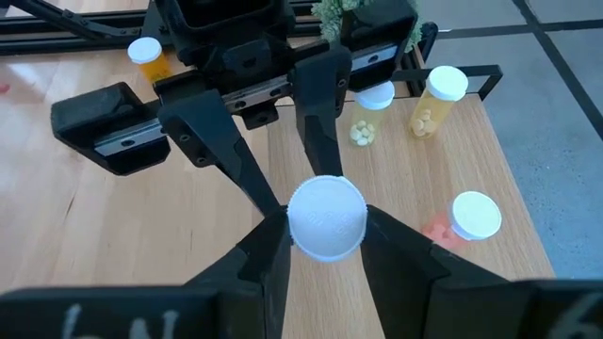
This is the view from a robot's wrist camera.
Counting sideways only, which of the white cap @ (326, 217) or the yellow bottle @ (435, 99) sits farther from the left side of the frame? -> the yellow bottle
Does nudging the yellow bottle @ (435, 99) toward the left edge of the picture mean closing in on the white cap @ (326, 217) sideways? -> yes
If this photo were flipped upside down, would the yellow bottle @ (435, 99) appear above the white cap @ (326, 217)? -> no
